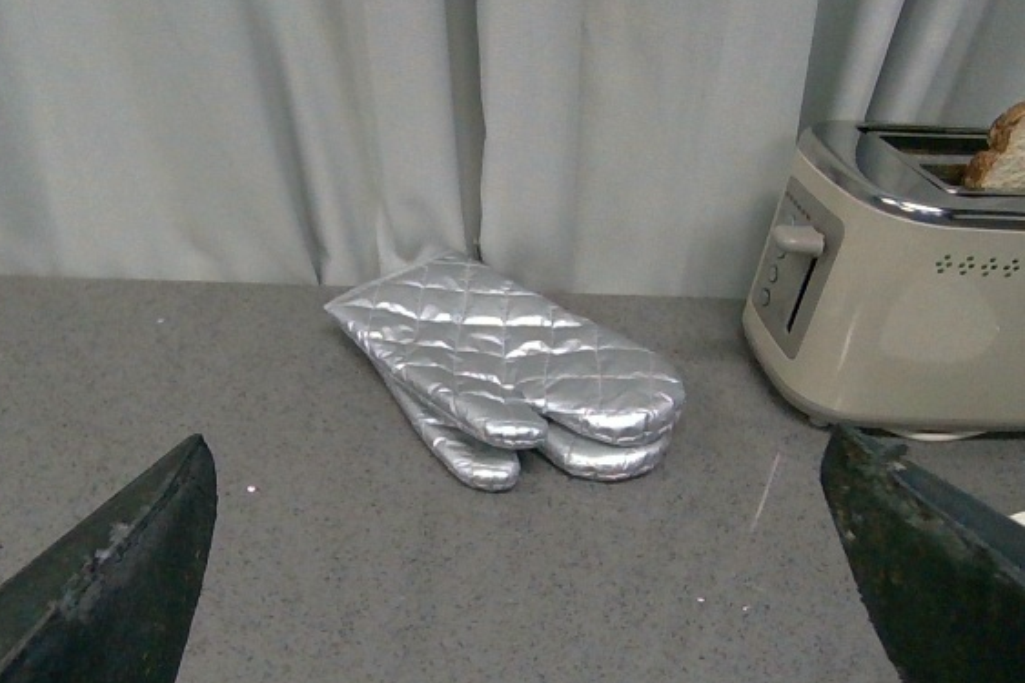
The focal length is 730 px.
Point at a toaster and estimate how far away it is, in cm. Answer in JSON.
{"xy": [885, 310], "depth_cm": 47.0}
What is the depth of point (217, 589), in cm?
40.7
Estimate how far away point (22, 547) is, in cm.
42.5
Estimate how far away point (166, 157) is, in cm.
62.8
